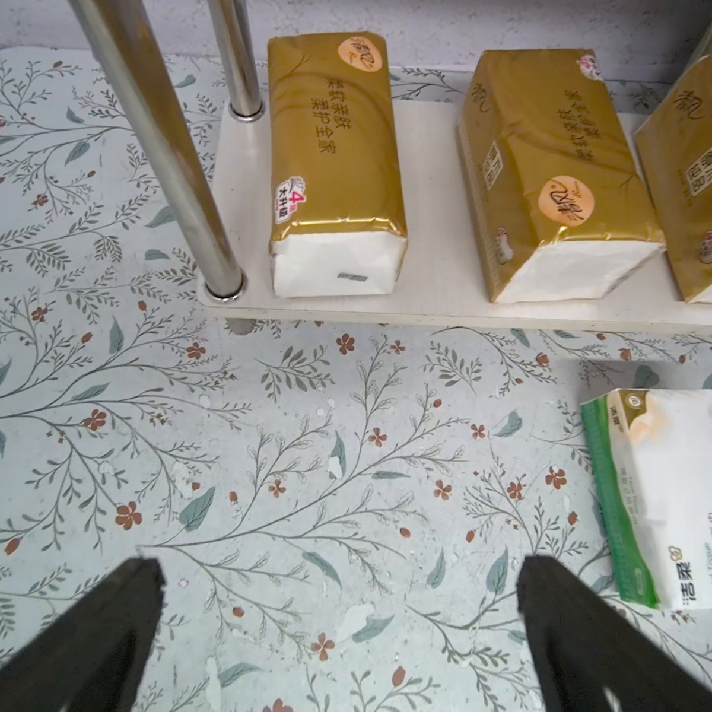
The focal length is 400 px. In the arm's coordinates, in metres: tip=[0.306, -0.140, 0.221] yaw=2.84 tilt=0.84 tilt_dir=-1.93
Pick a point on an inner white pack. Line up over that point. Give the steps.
Inner white pack: at (696, 552)
Where the gripper would land: (330, 537)
Offset right in the picture ~ 0.229 m
Offset up in the picture ~ -0.007 m
Picture right, in the arm's axes = (cos(yaw), sin(yaw)) = (cos(2.84), sin(2.84)) = (-0.955, 0.297)
Picture up, in the arm's axes = (-sin(yaw), cos(yaw)) = (-0.297, -0.955)
Move = offset right * picture right + offset up * picture up = 0.229 * (-0.955, 0.297) + (-0.007) * (-0.297, -0.955) = (-0.217, 0.075) m
Target = tip + move = (0.306, -0.140) + (-0.217, 0.075) = (0.089, -0.065) m
Length of the move = sqrt((-0.217)**2 + 0.075**2) = 0.230 m
Lined up already (within 0.02 m)? 0.230 >= 0.02, so no
